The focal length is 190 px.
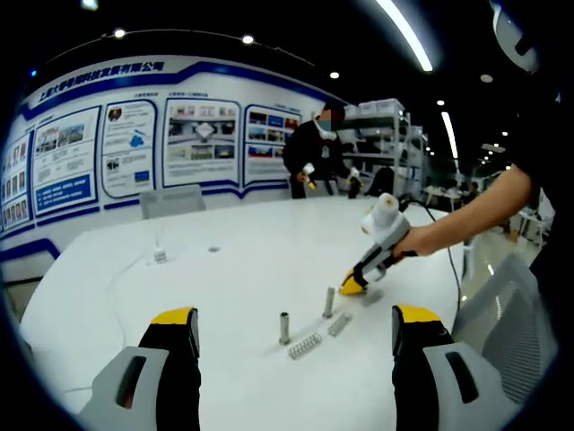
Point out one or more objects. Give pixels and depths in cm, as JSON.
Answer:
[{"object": "person", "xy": [314, 153], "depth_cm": 150.3}]

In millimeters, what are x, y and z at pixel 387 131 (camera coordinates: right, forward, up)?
(1573, 2634, 1469)

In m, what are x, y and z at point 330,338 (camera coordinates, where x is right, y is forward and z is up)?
(0.058, 0.245, -0.180)

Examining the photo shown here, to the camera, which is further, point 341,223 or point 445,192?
point 445,192

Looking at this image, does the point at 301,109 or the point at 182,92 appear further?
the point at 301,109

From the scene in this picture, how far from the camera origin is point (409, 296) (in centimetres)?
32.2

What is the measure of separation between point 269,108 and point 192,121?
3.590ft

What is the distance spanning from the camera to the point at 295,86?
2.470 metres

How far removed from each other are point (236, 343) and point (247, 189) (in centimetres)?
233.5

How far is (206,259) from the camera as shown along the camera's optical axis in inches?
18.60

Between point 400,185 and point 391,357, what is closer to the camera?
point 391,357

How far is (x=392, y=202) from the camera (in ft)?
0.870

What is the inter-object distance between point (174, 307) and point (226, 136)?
222.0cm

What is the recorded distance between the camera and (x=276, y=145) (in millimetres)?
2539

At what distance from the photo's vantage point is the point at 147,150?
1.505 metres

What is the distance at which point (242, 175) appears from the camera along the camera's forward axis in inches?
91.96

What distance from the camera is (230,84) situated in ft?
6.196

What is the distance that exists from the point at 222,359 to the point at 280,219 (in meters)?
0.727
